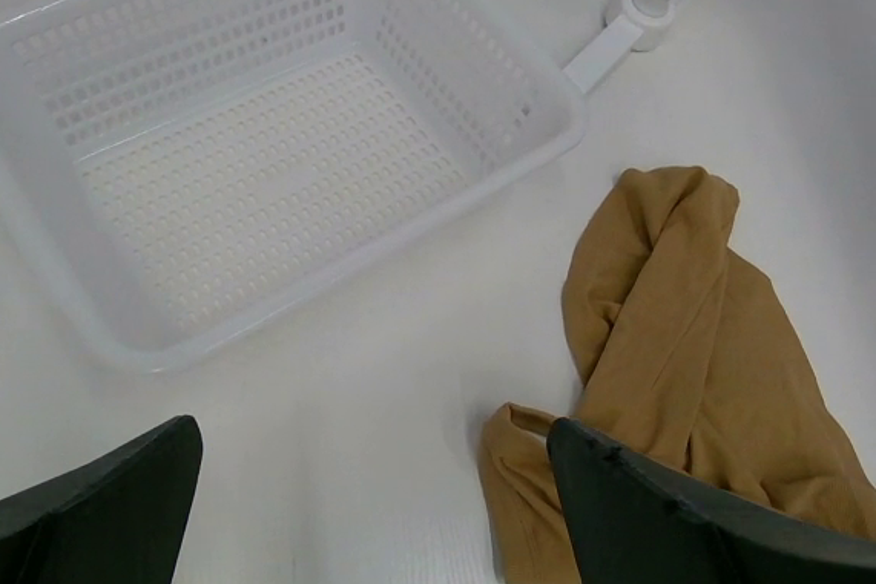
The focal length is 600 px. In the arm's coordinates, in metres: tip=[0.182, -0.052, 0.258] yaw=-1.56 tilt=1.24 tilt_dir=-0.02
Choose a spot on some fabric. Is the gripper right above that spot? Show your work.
Fabric: at (697, 376)
Spot straight below the gripper: (337, 532)
Error right in the picture ~ 0.247 m
Error up in the picture ~ 0.109 m
Picture right, in the arm's axes = (cos(yaw), sin(yaw)) = (cos(-1.56), sin(-1.56)) = (0.011, -1.000)
Picture up, in the arm's axes = (-sin(yaw), cos(yaw)) = (1.000, 0.011)
Move = error right * picture right + error up * picture up = 0.247 * (0.011, -1.000) + 0.109 * (1.000, 0.011) = (0.112, -0.246) m
Target = tip + move = (0.182, -0.052) + (0.112, -0.246) = (0.294, -0.298) m
Length of the move = sqrt(0.112**2 + (-0.246)**2) = 0.270 m
Lined up (within 0.02 m)? 0.270 >= 0.02, so no
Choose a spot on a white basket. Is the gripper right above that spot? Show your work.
White basket: at (195, 155)
Spot straight below the gripper: (337, 532)
Error right in the picture ~ -0.123 m
Error up in the picture ~ 0.279 m
Picture right, in the arm's axes = (cos(yaw), sin(yaw)) = (cos(-1.56), sin(-1.56)) = (0.011, -1.000)
Picture up, in the arm's axes = (-sin(yaw), cos(yaw)) = (1.000, 0.011)
Move = error right * picture right + error up * picture up = -0.123 * (0.011, -1.000) + 0.279 * (1.000, 0.011) = (0.278, 0.126) m
Target = tip + move = (0.182, -0.052) + (0.278, 0.126) = (0.460, 0.074) m
Length of the move = sqrt(0.278**2 + 0.126**2) = 0.305 m
Lined up (within 0.02 m)? 0.305 >= 0.02, so no
